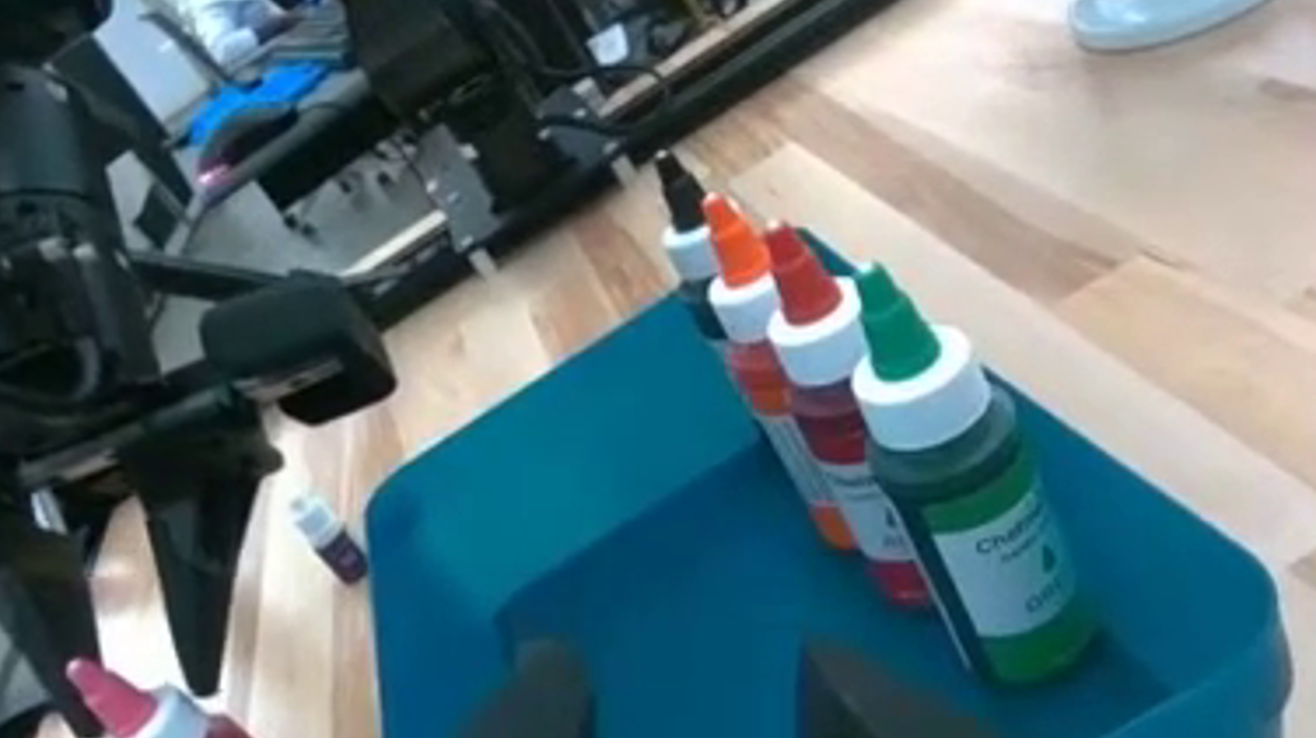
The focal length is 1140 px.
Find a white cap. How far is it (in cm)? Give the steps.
Location: (922, 410)
Edges: (865, 422), (981, 364)
Apparent span = √((981 - 865)² + (422 - 364)²) = 130 px
Physical span ≈ 2.7 cm
Distance from the camera = focal length · physical span / apparent span = 1140 · 2.7 / 130 = 23.7 cm
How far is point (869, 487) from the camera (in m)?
0.301
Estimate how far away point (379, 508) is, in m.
0.414
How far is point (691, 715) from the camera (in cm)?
35.1
